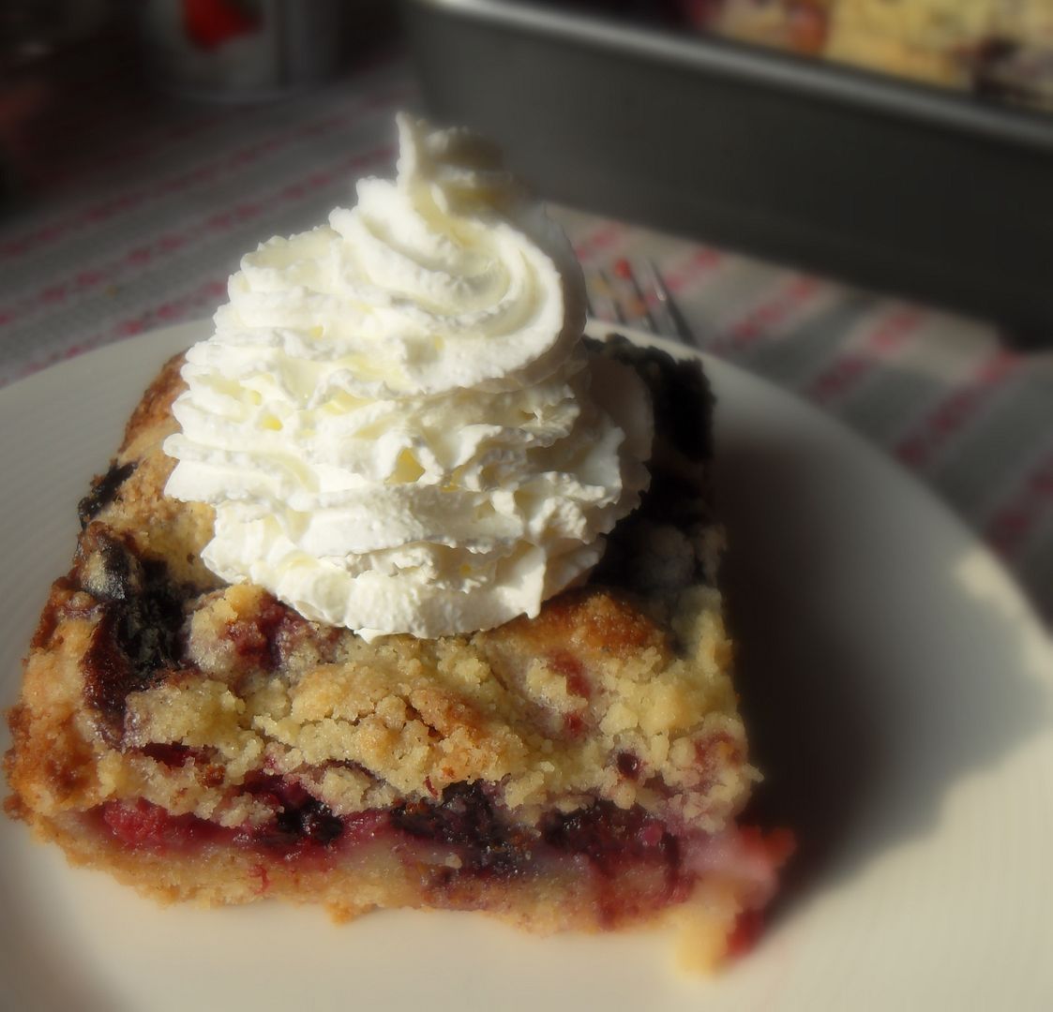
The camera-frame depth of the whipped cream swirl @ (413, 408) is 18.6 centimetres.
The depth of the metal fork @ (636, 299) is 28.0 centimetres.
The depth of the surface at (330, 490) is 18.8 centimetres.
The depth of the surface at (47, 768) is 18.6 centimetres.
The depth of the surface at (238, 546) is 19.4 centimetres.
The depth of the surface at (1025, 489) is 26.2 centimetres.
